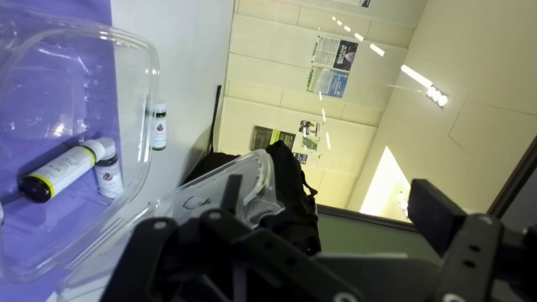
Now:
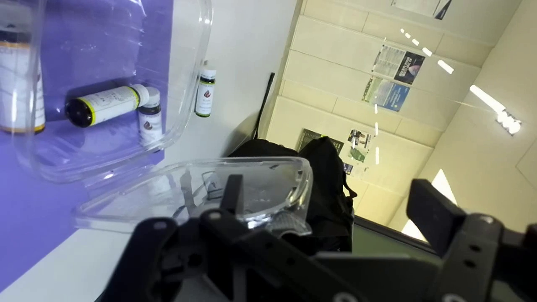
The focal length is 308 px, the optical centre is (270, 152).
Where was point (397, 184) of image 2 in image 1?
[350, 166]
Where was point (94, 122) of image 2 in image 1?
[53, 195]
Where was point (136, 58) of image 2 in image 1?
[84, 114]
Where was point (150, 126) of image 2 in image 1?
[110, 177]
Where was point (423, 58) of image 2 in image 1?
[356, 44]
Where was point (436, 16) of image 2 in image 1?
[362, 5]
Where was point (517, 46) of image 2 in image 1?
[435, 26]
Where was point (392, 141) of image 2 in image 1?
[340, 127]
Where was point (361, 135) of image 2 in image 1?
[310, 124]
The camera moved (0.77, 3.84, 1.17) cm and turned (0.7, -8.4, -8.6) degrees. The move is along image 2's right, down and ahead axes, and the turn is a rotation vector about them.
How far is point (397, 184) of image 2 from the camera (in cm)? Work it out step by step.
In image 1: (350, 166)
Lens distortion: small
Corrected for the turn = (350, 166) rotated by (-0.7, 8.4, 8.6) degrees = (397, 186)
Shift in y = 186 - 184 = 2 px, too small to triangulate
Depth by eye ≈ 496.8 cm
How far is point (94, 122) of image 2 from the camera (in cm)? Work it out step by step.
In image 1: (53, 195)
Lens distortion: small
Corrected for the turn = (53, 195) rotated by (-0.7, 8.4, 8.6) degrees = (111, 168)
Shift in y = 168 - 122 = 46 px
Pixels from centre = 168 - 152 = 16 px
Depth = (focal length * move down - pixels from centre * move ahead) / shift = (308 * 3.84 - 16 * 1.17) / 46 = (1182.72 - 18.72) / 46 = 1164 / 46 = 25.3 cm
